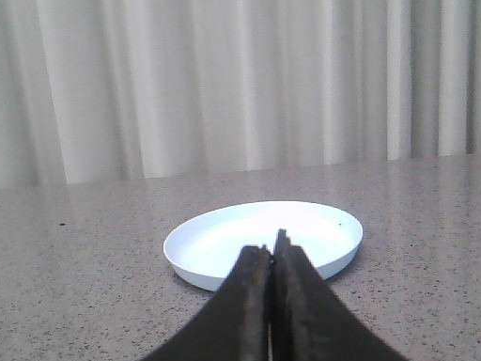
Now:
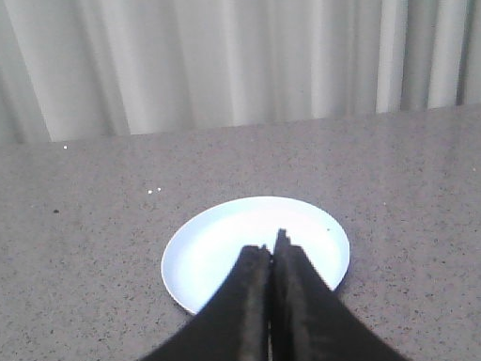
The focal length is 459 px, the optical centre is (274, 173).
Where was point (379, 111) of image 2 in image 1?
[390, 158]
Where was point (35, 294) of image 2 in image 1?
[27, 276]
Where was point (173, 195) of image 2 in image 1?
[181, 212]
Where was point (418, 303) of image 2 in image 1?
[440, 274]
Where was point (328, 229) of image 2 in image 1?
[339, 224]
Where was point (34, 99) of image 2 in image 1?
[57, 141]
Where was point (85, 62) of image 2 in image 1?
[109, 108]
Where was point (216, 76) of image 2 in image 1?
[232, 122]
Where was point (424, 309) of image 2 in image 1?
[447, 278]
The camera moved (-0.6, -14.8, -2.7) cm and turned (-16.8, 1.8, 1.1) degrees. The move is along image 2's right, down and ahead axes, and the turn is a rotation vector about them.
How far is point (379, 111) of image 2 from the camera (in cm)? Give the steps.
Same point in image 1: (390, 158)
Lens distortion: small
With the camera's turn undone = (390, 158) rotated by (16.8, -1.8, -1.1) degrees = (379, 16)
Disparity in y = 16 - 111 = -95 px
Pixels from centre = 16 - 173 = -157 px
Depth = (focal length · move down - pixels from centre · move ahead) / disparity = (459 · (-14.8) - (-157) · (-2.7)) / (-95) = (-6793.2 - 423.9) / (-95) = -7217.1 / (-95) = 76.0 cm
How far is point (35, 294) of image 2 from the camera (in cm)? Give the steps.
Same point in image 1: (27, 276)
Lens distortion: small
With the camera's turn undone = (27, 276) rotated by (16.8, -1.8, -1.1) degrees = (15, 145)
Disparity in y = 145 - 294 = -149 px
Pixels from centre = 145 - 173 = -28 px
Depth = (focal length · move down - pixels from centre · move ahead) / disparity = (459 · (-14.8) - (-28) · (-2.7)) / (-149) = (-6793.2 - 75.6) / (-149) = -6868.8 / (-149) = 46.1 cm
